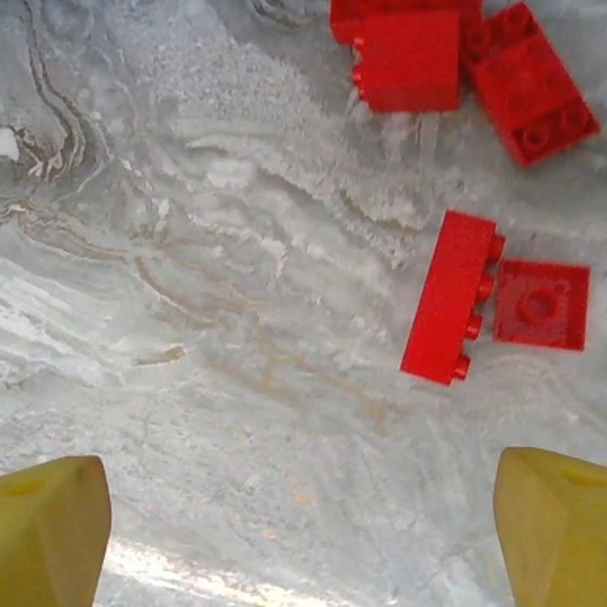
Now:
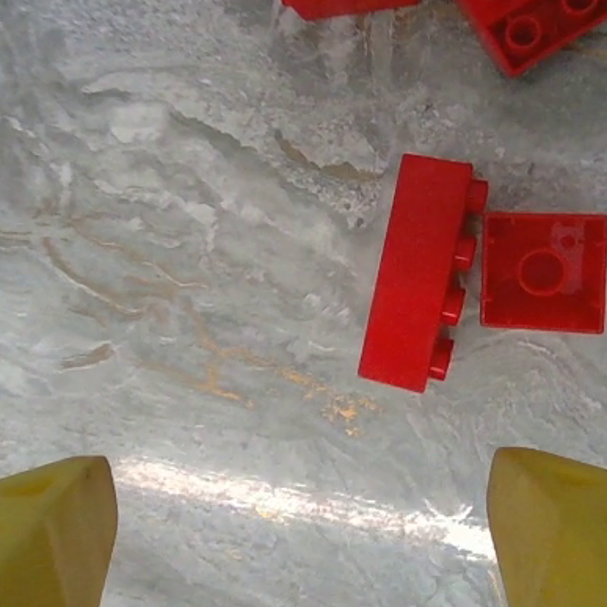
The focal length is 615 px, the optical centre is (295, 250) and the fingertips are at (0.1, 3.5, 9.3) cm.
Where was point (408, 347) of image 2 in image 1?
[440, 351]
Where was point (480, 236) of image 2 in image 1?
[496, 277]
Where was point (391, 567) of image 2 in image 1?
[403, 548]
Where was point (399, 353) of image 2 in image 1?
[433, 355]
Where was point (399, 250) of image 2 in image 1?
[438, 278]
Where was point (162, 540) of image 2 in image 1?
[204, 519]
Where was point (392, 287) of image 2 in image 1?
[432, 304]
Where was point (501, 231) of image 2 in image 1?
[512, 274]
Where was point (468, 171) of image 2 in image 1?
[492, 228]
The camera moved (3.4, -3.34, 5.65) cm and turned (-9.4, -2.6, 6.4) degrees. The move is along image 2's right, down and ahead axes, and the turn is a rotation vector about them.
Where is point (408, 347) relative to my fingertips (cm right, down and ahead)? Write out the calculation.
Same point in image 1: (440, 351)
Lens distortion: small
With the camera's turn undone = (440, 351) rotated by (9.4, 2.6, -6.4) degrees = (473, 232)
Disparity in y = 232 - 347 = -115 px
Pixels from centre = 232 - 250 = -18 px
Depth = (focal length · move down - pixels from centre · move ahead) / disparity = (615 · (-3.34) - (-18) · 5.65) / (-115) = (-2054.1 - (-101.7)) / (-115) = -1952.4 / (-115) = 17.0 cm
Right of the camera = (x - centre x) · depth / focal length = (408 - 295) · 17.0 / 615 = 3.1 cm
Down from the camera = (y - centre y) · depth / focal length = (347 - 250) · 17.0 / 615 = 2.7 cm
Offset = (right, down, depth) - fingertips = (3.1, 2.7, 17.0) - (0.1, 3.5, 9.3) = (3.0, -0.8, 7.7) cm
Between the fingers? no
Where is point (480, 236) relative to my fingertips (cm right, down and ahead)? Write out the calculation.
Same point in image 1: (496, 277)
Lens distortion: small
With the camera's turn undone = (496, 277) rotated by (9.4, 2.6, -6.4) degrees = (526, 151)
Disparity in y = 151 - 236 = -85 px
Pixels from centre = 151 - 250 = -99 px
Depth = (focal length · move down - pixels from centre · move ahead) / disparity = (615 · (-3.34) - (-99) · 5.65) / (-85) = (-2054.1 - (-559.35)) / (-85) = -1494.75 / (-85) = 17.6 cm
Right of the camera = (x - centre x) · depth / focal length = (480 - 295) · 17.6 / 615 = 5.3 cm
Down from the camera = (y - centre y) · depth / focal length = (236 - 250) · 17.6 / 615 = -0.4 cm
Offset = (right, down, depth) - fingertips = (5.3, -0.4, 17.6) - (0.1, 3.5, 9.3) = (5.2, -3.9, 8.3) cm
Between the fingers? no
